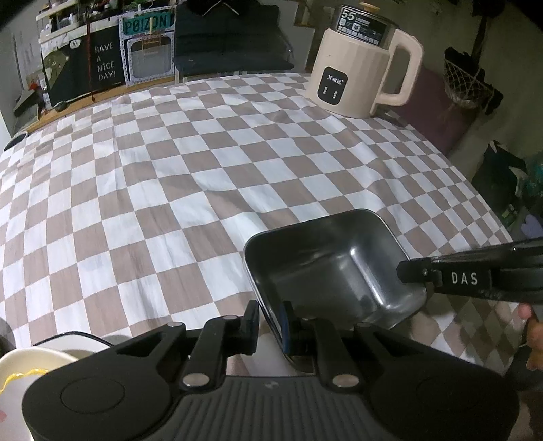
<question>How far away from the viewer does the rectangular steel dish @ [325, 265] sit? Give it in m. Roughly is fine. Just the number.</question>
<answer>0.21</answer>
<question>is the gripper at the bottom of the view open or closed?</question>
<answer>it's mostly closed, with just a small gap between its fingertips.</answer>
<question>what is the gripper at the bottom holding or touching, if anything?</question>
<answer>it's at the rim of a grey metal dish.</answer>
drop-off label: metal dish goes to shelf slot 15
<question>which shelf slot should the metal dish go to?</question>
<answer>slot 15</answer>
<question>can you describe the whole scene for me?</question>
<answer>a table with a checked cloth has a metal dish near the middle and a cream jug-like container with a handle at the far edge. black gripper parts reach in from the bottom and the right, and there are pale rounded dishes at the lower left. the background is cluttered with dark items and a sign or crate with lettering on it.</answer>
